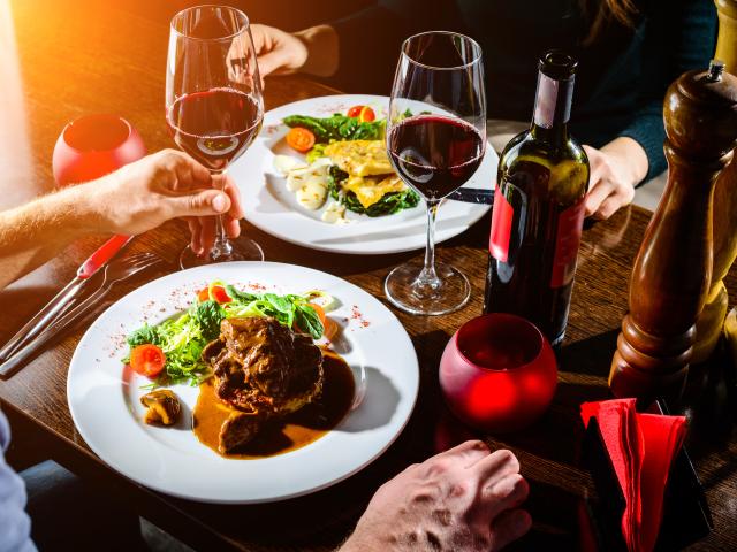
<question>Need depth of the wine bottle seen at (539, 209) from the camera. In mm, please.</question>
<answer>987mm</answer>
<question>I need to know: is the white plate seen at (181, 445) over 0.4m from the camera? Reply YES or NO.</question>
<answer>YES</answer>
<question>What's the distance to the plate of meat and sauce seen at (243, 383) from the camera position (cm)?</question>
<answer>99.0cm</answer>
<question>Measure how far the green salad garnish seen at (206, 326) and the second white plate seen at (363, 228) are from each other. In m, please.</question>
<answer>0.213m</answer>
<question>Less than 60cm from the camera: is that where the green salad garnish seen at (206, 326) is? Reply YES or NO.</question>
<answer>NO</answer>
